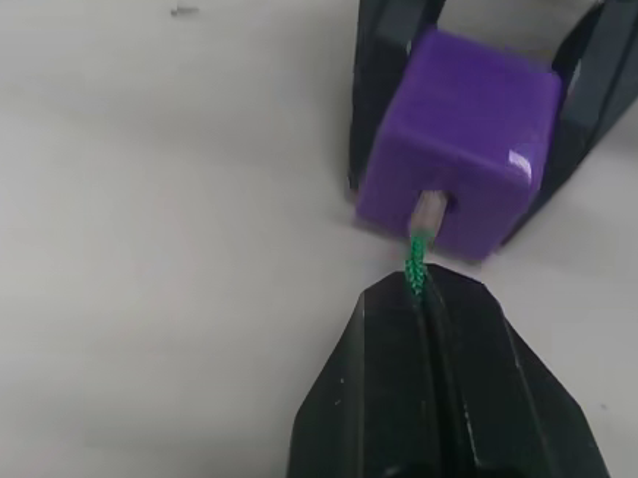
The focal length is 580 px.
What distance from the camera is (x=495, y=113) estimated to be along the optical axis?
0.105 metres

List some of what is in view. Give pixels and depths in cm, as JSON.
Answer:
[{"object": "purple block", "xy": [460, 157], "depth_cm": 10.0}]

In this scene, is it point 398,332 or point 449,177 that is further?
point 449,177

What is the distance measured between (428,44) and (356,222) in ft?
0.127

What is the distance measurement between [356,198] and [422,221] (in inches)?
0.88

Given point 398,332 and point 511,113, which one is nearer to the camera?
point 398,332

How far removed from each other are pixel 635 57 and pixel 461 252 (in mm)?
51

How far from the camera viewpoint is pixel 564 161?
107mm

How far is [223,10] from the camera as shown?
152mm

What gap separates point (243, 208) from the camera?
4.77 inches

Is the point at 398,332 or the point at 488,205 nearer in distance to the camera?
the point at 398,332

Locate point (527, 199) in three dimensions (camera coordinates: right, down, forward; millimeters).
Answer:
(38, -7, 102)

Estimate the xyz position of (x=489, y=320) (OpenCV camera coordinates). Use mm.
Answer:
(22, 10, 72)

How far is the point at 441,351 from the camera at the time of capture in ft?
0.221

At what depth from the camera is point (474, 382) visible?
0.205 feet

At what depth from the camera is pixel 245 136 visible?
130mm

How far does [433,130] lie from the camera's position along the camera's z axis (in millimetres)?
101

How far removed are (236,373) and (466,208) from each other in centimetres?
5.2
